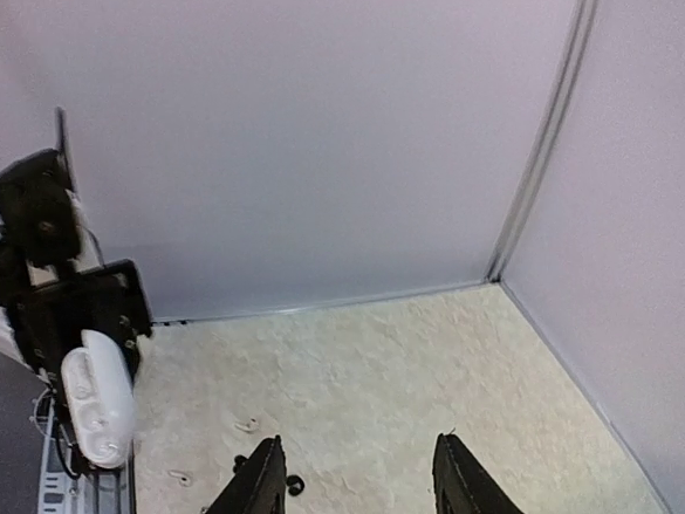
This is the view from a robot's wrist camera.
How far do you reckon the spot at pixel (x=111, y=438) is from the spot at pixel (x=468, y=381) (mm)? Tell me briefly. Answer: 555 mm or so.
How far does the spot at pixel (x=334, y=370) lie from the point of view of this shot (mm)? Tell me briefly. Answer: Somewhere near 589 mm.
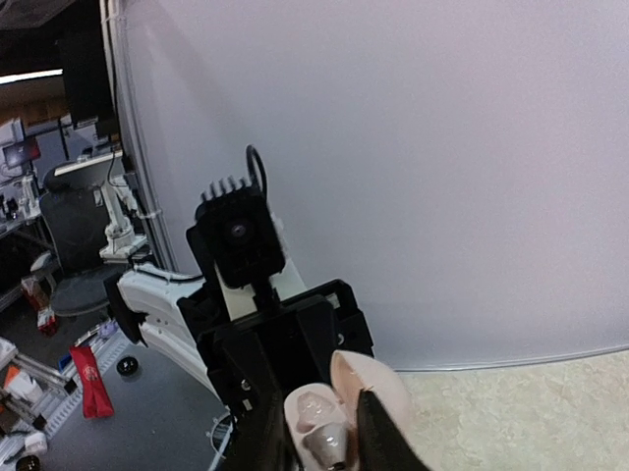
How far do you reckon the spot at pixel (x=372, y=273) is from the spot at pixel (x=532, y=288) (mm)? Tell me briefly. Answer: 277 mm or so.
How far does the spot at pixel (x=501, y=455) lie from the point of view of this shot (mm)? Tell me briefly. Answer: Somewhere near 345 mm.
